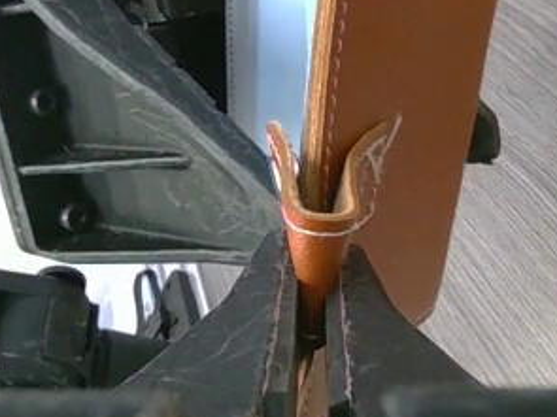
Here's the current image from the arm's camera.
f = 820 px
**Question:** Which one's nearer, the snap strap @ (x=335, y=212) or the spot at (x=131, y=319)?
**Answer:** The snap strap @ (x=335, y=212)

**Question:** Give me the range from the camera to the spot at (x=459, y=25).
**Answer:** 5.4 inches

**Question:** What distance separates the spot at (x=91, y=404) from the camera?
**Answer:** 1.4 inches

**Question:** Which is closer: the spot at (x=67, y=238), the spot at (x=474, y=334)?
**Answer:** The spot at (x=67, y=238)

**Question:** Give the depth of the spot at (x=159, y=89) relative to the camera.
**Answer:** 7.0 inches

